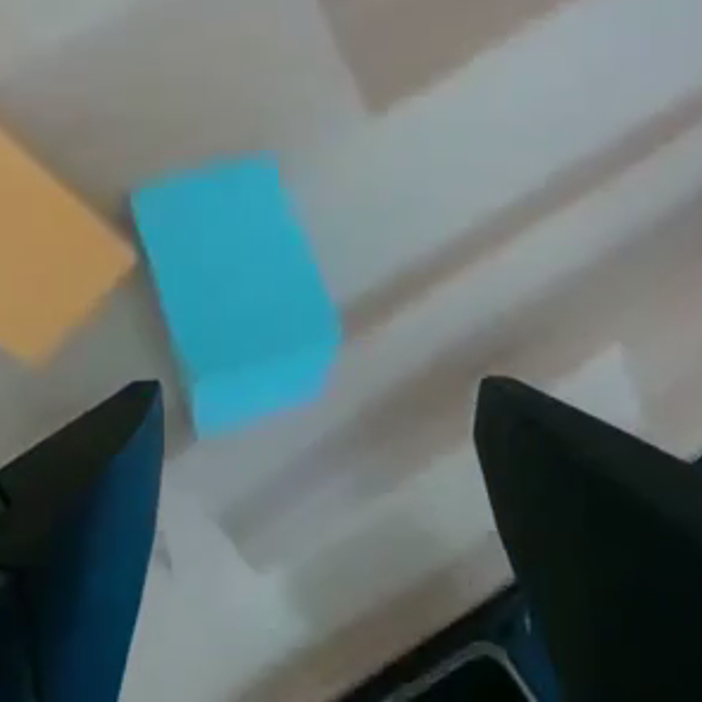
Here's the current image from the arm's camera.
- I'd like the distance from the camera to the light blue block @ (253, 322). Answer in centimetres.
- Looks like 13.8 centimetres.
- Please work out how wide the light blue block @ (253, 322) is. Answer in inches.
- I'd estimate 1.2 inches.
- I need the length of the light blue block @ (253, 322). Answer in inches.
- That's around 1.9 inches.
